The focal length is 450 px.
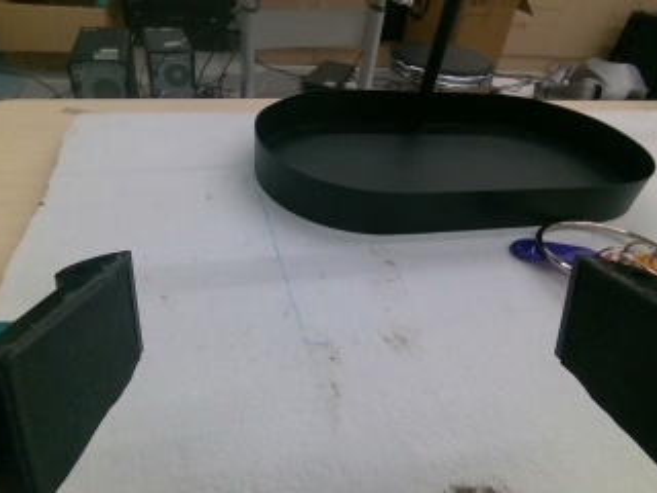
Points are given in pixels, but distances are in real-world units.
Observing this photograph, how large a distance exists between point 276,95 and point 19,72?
4.240 ft

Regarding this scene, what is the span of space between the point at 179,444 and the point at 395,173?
238 millimetres

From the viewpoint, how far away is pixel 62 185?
0.274 m

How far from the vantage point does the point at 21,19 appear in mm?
1970

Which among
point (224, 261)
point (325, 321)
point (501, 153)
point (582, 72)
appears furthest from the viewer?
point (582, 72)

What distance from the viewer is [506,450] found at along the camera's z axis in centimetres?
17.4

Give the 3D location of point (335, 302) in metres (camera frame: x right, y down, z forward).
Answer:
(0.003, 0.028, 0.223)

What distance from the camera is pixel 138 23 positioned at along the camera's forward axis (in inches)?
99.24

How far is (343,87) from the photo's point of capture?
2.323 meters

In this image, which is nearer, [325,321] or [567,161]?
[325,321]

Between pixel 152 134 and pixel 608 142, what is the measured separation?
0.373 m

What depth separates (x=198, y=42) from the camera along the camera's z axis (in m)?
2.650

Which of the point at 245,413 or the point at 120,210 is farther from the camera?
the point at 120,210

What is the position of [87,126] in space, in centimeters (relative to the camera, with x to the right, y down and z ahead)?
(-19.1, -9.5, 34.1)

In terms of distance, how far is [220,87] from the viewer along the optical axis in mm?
2115

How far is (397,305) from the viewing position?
0.228m

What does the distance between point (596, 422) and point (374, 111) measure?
284 millimetres
